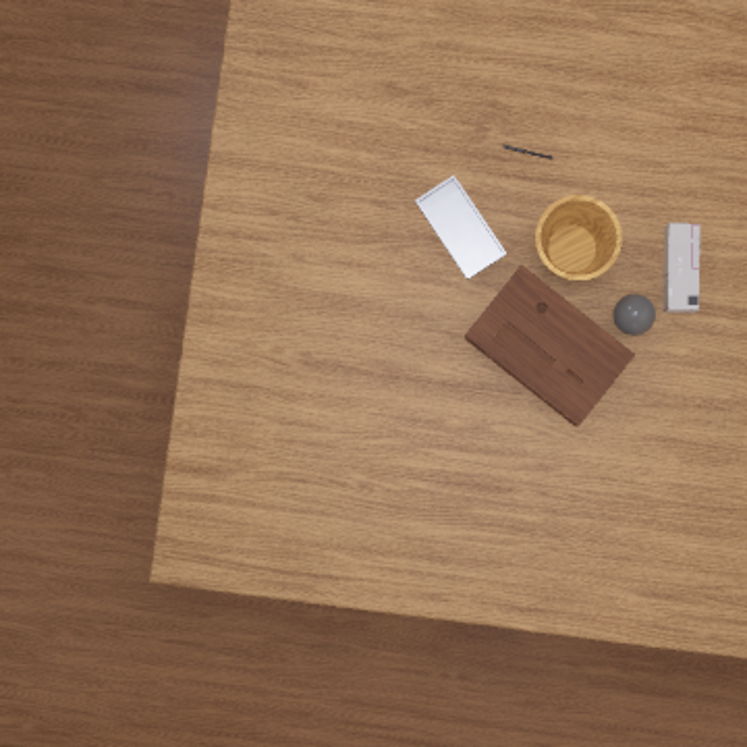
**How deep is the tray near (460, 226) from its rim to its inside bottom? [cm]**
1.0 centimeters

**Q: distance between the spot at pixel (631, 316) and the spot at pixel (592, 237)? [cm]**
9.9 centimeters

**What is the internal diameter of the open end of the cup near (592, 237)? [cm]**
7.4 centimeters

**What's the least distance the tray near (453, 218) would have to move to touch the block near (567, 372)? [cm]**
2.1 centimeters

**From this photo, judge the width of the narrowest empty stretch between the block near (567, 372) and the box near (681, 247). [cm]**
5.7 centimeters

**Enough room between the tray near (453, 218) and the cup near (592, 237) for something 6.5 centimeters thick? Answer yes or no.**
no

